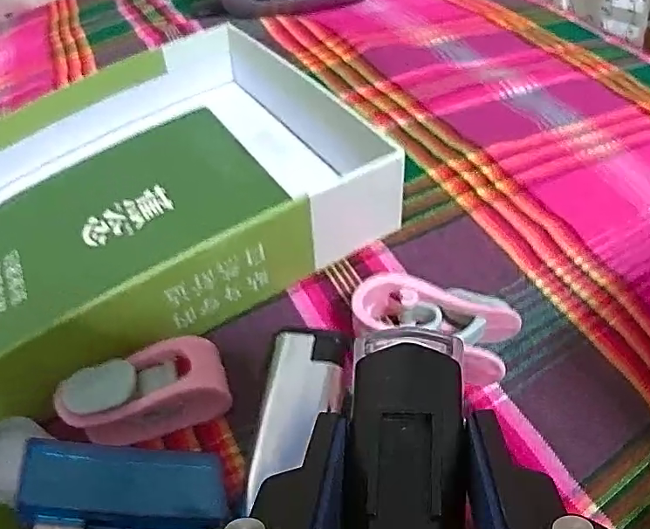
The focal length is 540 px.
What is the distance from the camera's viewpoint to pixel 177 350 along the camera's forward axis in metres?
0.144

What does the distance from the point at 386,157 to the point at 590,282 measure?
8.4 cm

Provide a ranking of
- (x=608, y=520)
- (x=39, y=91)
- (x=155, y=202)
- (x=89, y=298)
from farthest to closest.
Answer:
(x=39, y=91) → (x=155, y=202) → (x=89, y=298) → (x=608, y=520)

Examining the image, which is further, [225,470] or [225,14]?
[225,14]

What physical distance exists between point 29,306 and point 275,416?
111mm

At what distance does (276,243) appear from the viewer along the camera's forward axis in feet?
0.528

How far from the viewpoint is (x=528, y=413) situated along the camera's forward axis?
0.143m

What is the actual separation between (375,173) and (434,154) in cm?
7.0

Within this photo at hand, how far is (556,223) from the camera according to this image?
0.634 ft

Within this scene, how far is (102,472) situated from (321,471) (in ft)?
0.190

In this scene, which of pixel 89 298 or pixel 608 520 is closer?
pixel 608 520

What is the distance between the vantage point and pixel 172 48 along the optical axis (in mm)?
243

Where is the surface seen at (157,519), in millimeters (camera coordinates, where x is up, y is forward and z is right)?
(-57, 109, -40)

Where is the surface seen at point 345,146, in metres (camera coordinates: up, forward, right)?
(0.045, 0.201, 0.007)

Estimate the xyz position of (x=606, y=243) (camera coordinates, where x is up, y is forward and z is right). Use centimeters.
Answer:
(0.9, 18.5, 10.7)

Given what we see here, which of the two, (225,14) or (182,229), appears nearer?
(182,229)

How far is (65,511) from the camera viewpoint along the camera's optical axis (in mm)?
103

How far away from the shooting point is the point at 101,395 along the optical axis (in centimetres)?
13.5

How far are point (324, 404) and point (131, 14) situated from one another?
38.6 cm

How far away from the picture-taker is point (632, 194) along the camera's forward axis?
20.4cm

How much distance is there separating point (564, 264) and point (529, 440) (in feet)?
0.237

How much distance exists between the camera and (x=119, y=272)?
19.0 cm

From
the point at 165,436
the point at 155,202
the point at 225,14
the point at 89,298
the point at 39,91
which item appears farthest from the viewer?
the point at 225,14
